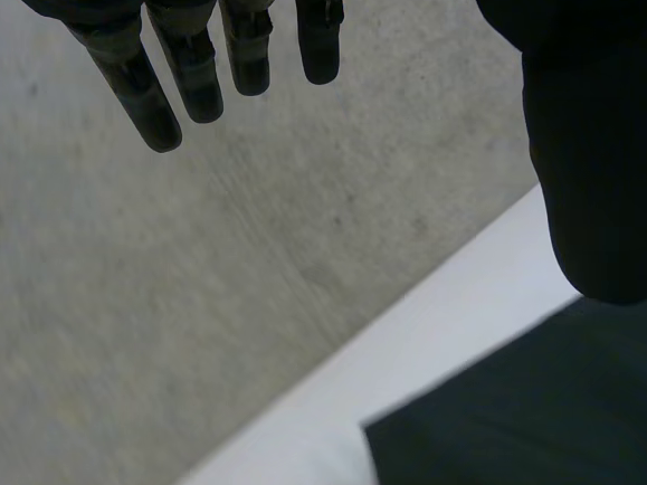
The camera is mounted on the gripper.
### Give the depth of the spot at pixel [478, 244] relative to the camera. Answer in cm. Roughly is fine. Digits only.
69

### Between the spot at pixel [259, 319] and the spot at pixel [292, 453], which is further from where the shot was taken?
spot at pixel [259, 319]

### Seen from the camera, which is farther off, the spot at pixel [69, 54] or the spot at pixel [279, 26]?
spot at pixel [279, 26]

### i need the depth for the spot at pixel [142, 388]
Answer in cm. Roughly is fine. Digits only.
54

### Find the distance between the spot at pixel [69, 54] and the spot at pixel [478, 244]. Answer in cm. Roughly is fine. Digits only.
62

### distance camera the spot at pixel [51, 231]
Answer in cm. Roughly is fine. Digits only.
52

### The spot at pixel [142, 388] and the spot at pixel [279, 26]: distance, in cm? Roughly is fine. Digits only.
53

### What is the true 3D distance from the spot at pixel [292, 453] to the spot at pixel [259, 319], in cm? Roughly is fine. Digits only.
18

